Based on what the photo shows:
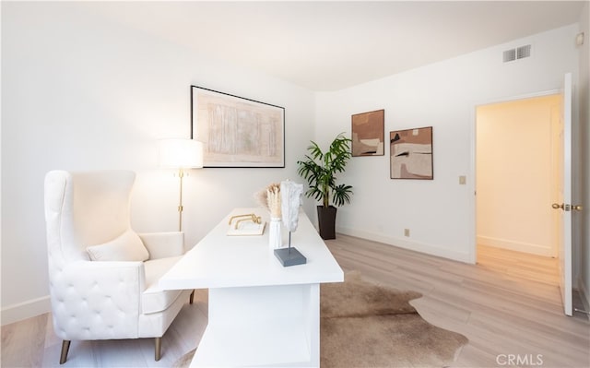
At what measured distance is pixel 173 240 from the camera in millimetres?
2027

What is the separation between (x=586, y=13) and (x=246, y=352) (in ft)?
11.8

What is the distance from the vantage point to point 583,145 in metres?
2.24

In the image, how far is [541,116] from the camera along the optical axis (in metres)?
3.23

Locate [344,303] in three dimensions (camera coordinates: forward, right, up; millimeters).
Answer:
(2059, 426, -1034)

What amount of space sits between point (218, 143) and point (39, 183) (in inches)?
65.7

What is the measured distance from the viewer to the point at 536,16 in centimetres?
223

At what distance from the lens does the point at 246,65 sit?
329 centimetres

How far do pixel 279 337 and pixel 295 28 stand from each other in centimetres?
262

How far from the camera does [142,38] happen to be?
248 centimetres

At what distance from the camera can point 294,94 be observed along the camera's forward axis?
13.4ft

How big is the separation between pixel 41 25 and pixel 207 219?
229 centimetres

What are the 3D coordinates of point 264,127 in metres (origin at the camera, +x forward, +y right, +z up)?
(3.61, -0.47, 0.85)

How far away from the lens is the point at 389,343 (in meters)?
1.58

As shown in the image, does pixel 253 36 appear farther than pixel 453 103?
No

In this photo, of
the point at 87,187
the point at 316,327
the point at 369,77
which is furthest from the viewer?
the point at 369,77

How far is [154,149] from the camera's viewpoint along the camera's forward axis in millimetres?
2594

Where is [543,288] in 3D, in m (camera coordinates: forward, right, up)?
(2.31, 2.41, -1.01)

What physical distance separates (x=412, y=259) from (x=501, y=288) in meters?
0.92

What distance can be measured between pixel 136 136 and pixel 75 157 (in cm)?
54

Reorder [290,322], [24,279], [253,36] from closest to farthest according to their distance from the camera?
[290,322], [24,279], [253,36]

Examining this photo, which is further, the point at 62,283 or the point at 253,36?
the point at 253,36
